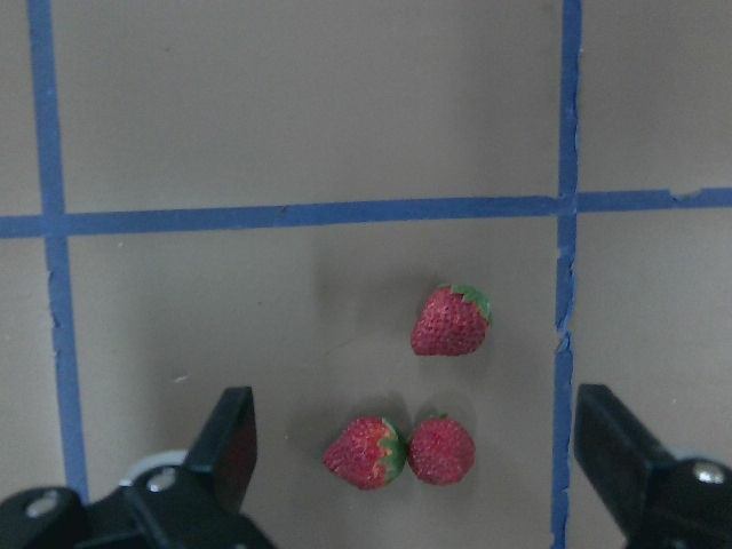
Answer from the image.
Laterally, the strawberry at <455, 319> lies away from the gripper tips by 2.2cm to the right.
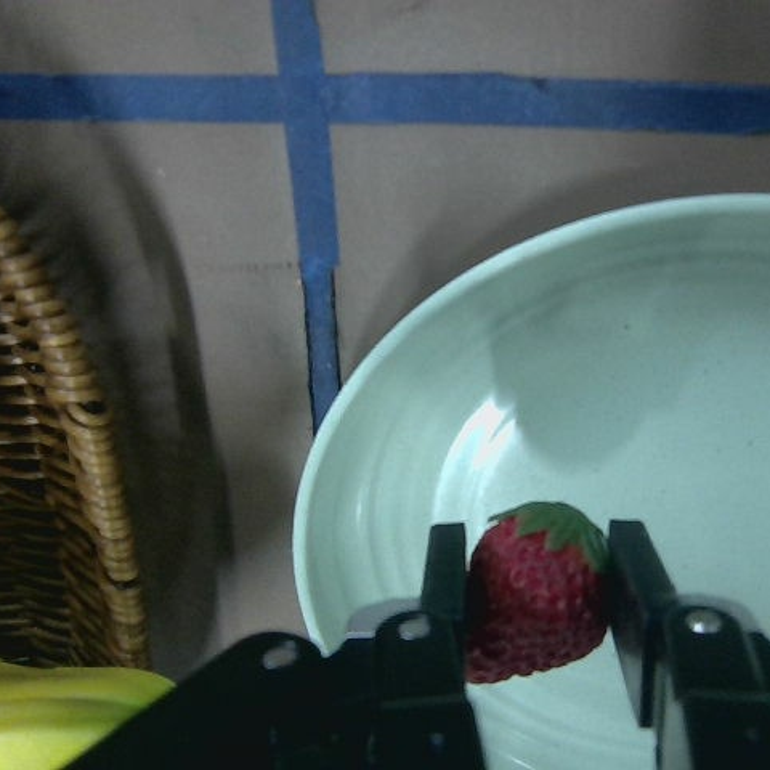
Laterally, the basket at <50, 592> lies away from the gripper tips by 14.2cm to the left.
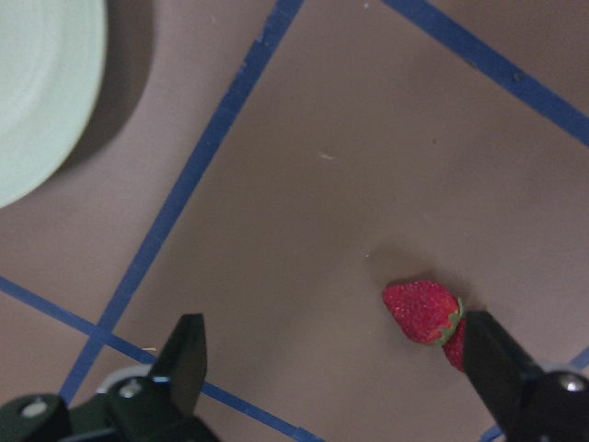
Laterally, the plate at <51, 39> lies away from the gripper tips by 12.0cm to the left.
